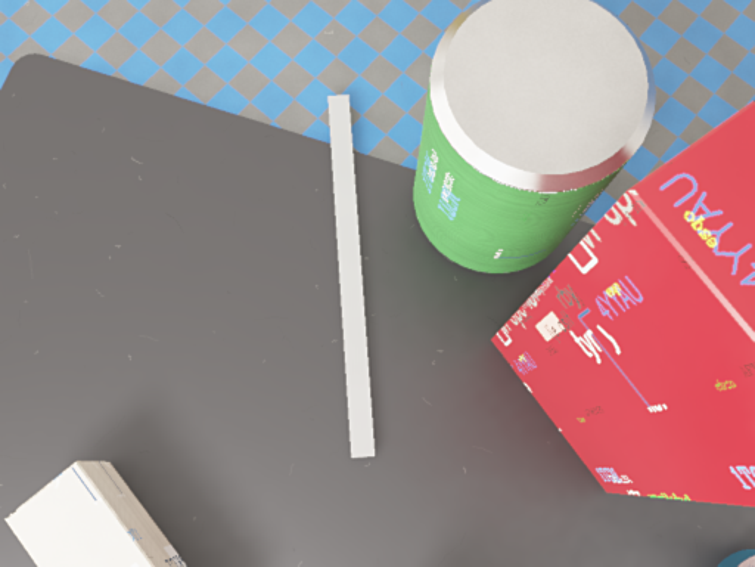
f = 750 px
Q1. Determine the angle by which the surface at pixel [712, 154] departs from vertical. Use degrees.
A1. 90

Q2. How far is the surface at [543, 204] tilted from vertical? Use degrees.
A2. 0

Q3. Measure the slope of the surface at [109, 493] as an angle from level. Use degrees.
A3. 89

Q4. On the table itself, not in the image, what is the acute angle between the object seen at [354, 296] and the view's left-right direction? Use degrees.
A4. 86

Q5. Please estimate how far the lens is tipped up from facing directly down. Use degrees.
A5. 14

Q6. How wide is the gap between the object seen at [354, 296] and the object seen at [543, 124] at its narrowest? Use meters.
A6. 0.026

